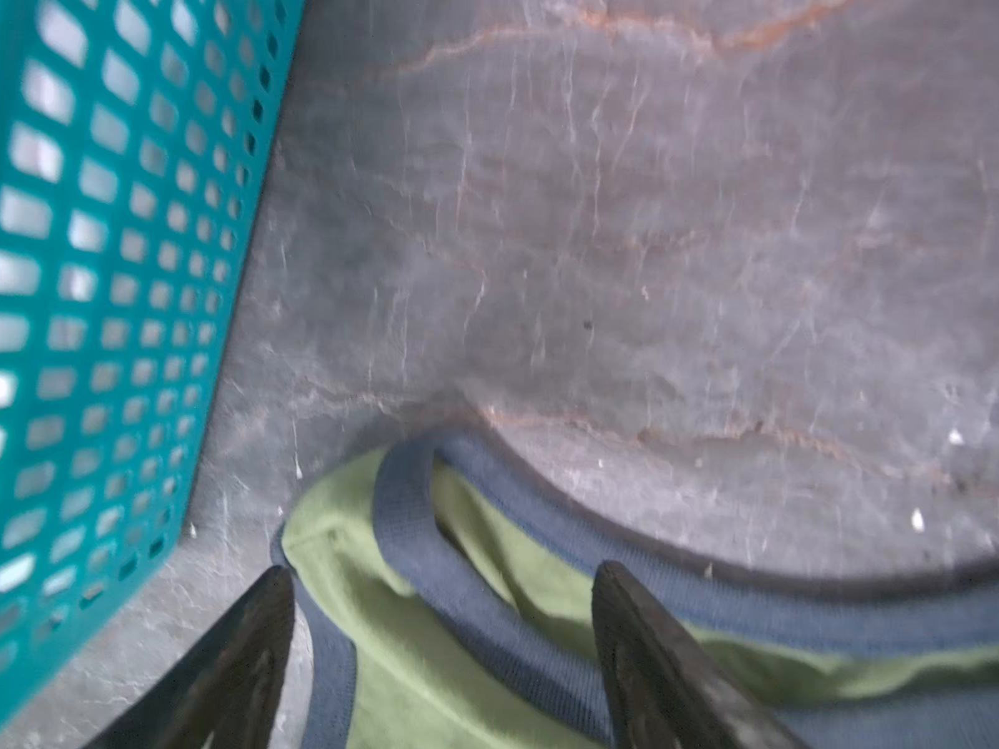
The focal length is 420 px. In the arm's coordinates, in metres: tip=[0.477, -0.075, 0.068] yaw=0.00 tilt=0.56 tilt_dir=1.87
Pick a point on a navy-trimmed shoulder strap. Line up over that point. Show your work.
Navy-trimmed shoulder strap: pixel (414, 519)
Going straight down, the gripper lands at: (469, 529)
Offset right in the picture ≈ -0.016 m
Offset up in the picture ≈ 0.007 m
Picture right, in the arm's axes = (cos(yaw), sin(yaw)) = (cos(0.00), sin(0.00)) = (1.000, 0.000)
Picture up, in the arm's axes = (-sin(yaw), cos(yaw)) = (0.000, 1.000)
Move = offset right · picture right + offset up · picture up = -0.016 · (1.000, 0.000) + 0.007 · (0.000, 1.000) = (-0.016, 0.007) m
New position = tip + move = (0.477, -0.075) + (-0.016, 0.007) = (0.461, -0.068) m
Distance to move = √((-0.016)² + 0.007²) = 0.017 m
Lined up before moving (within 0.02 m)? 0.017 < 0.02, so yes
